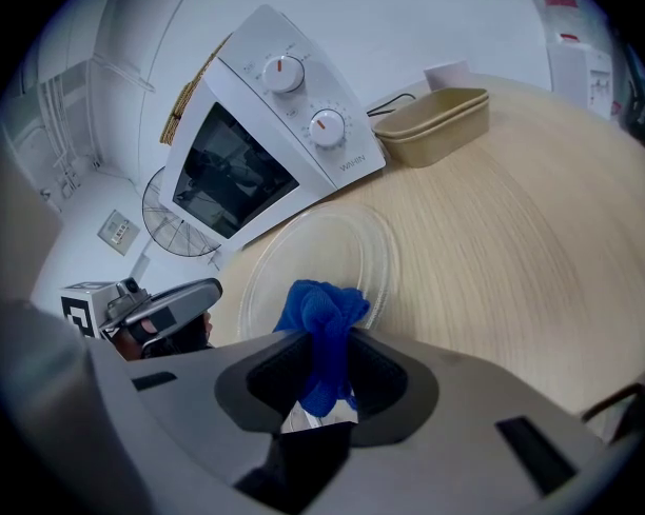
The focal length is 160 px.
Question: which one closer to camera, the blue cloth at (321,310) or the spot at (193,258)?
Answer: The blue cloth at (321,310).

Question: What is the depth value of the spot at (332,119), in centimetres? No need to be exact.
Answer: 14 centimetres.

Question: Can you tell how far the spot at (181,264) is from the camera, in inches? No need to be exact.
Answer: 79 inches.

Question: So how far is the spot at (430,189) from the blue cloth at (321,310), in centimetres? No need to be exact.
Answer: 17 centimetres.

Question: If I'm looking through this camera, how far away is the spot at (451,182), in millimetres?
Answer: 131 millimetres.

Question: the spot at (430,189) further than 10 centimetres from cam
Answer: Yes.

